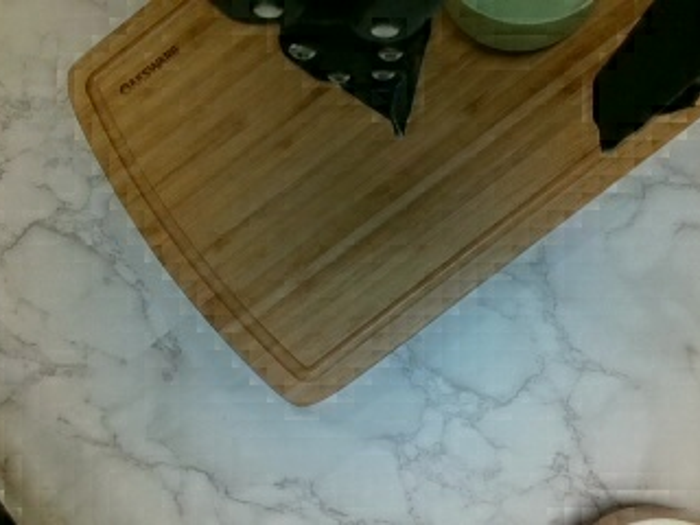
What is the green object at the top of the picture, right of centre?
It looks like a green bowl, only partly in view.
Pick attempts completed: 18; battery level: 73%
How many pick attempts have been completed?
18 pick attempts have been completed.
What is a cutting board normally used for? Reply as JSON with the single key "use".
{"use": "chopping and slicing food"}
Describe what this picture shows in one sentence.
A wooden cutting board with a green bowl on it lies on a white marble-patterned surface, with black gripper parts reaching in from the top and right.
What is the Euclidean distance between the spot at column 331, row 160 and the spot at column 652, row 399, in centimeters? Number only.
25.9
